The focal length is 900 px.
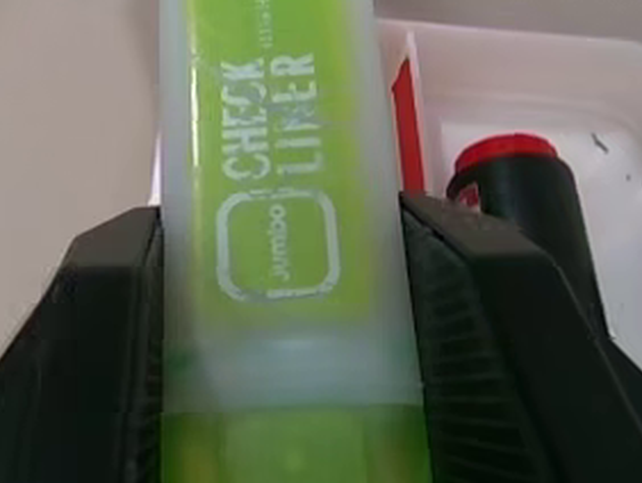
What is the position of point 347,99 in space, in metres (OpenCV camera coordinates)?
(0.003, -0.015, 0.096)

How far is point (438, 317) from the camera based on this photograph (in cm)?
8.3

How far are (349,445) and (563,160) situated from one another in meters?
0.082

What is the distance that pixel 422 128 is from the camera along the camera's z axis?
15.4cm

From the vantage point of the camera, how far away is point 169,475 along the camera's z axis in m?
0.084

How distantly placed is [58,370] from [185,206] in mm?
28

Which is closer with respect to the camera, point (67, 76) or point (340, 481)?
point (340, 481)

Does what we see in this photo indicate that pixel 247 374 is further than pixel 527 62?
No

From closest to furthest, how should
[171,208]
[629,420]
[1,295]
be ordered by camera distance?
[629,420]
[171,208]
[1,295]

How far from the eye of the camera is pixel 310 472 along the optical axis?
0.275 ft

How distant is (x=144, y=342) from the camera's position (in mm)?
71

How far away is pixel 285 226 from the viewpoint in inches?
3.52

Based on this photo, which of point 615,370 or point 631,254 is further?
point 631,254

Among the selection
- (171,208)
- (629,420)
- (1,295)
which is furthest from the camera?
(1,295)

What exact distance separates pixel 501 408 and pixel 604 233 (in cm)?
9.9

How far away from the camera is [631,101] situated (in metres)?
0.168

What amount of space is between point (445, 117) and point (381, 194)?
0.074m

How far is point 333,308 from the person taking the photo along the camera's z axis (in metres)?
0.087

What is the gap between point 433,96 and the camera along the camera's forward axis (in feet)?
0.532

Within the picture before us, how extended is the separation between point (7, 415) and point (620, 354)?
1.80 inches

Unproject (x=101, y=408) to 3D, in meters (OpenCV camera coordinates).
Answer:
(-0.016, 0.012, 0.064)

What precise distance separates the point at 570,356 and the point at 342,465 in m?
0.025

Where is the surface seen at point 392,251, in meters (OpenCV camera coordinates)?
(0.007, 0.001, 0.091)
